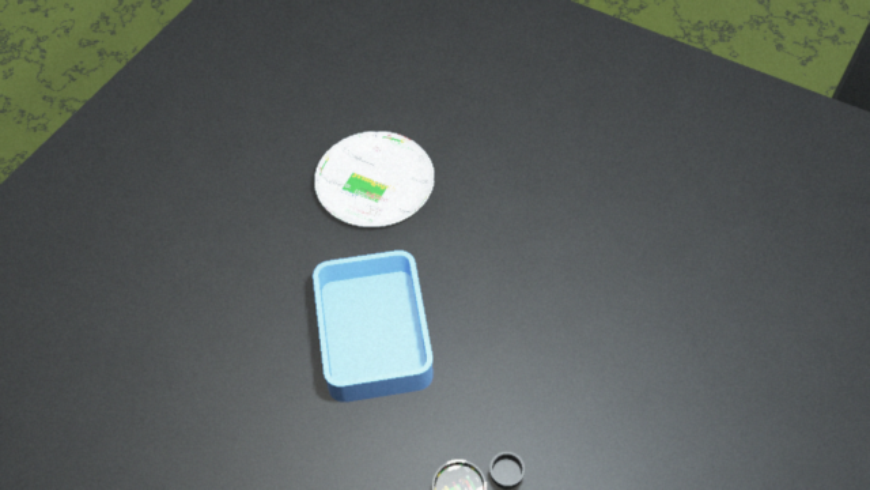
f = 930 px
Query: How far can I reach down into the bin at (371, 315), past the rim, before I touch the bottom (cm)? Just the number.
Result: 4.0
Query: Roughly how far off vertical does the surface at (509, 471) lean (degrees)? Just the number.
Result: 90
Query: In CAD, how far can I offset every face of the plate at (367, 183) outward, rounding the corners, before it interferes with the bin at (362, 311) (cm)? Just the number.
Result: 5.9
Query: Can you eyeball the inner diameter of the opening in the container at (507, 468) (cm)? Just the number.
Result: 3.4
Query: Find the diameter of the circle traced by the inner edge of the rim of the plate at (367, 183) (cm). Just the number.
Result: 16.0
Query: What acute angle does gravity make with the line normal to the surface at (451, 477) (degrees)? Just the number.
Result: 1
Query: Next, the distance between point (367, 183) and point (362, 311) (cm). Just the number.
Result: 20.3
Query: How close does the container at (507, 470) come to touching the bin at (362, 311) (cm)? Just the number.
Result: 12.2
